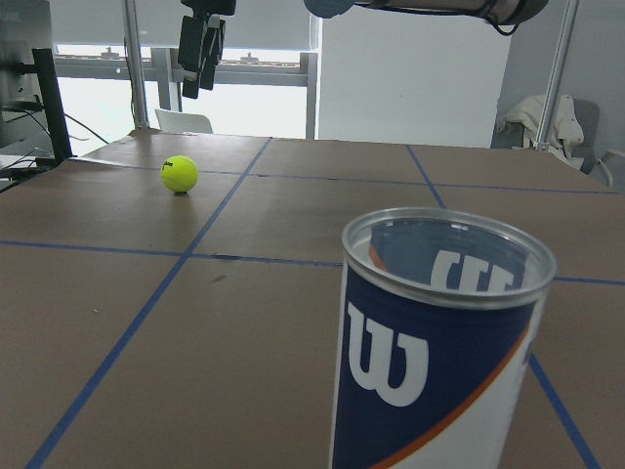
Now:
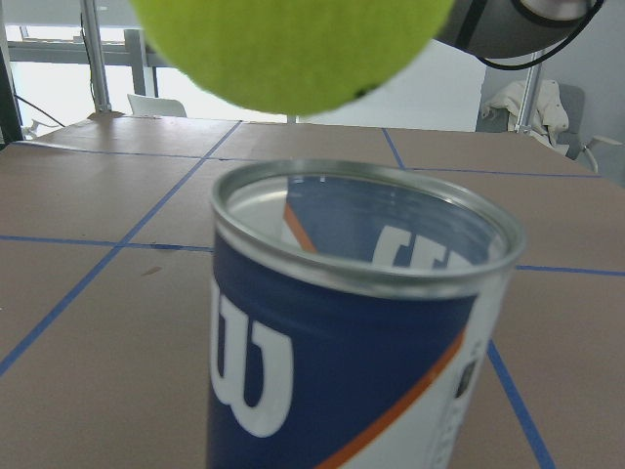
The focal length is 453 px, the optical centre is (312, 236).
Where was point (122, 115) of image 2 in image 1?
[159, 132]
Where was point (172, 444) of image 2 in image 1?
[265, 423]
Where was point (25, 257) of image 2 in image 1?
[105, 265]
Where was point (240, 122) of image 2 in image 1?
[271, 139]
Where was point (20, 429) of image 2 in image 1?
[137, 410]
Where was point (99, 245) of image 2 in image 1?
[167, 255]
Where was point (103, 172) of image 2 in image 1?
[155, 187]
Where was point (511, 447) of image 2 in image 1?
[551, 432]
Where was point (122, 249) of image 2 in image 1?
[188, 259]
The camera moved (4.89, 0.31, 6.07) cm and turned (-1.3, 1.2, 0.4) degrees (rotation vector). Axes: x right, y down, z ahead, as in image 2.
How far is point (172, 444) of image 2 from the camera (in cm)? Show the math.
Match in image 1: (265, 423)
Lens distortion: small
With the camera's turn undone = (265, 423) rotated by (1.3, -1.2, -0.4) degrees = (257, 412)
Parallax in x = 257 - 172 = 85 px
Pixels from centre = 257 - 312 = -55 px
Depth = (focal length * move right - pixels from centre * move ahead) / parallax = (453 * 4.89 - (-55) * 6.07) / 85 = (2215.17 - (-333.85)) / 85 = 2549.02 / 85 = 30.0 cm
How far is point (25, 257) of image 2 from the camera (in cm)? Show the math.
Match in image 1: (105, 265)
Lens distortion: small
With the camera's turn undone = (105, 265) rotated by (1.3, -1.2, -0.4) degrees = (94, 256)
Parallax in x = 94 - 25 = 69 px
Pixels from centre = 94 - 312 = -218 px
Depth = (focal length * move right - pixels from centre * move ahead) / parallax = (453 * 4.89 - (-218) * 6.07) / 69 = (2215.17 - (-1323.26)) / 69 = 3538.43 / 69 = 51.3 cm
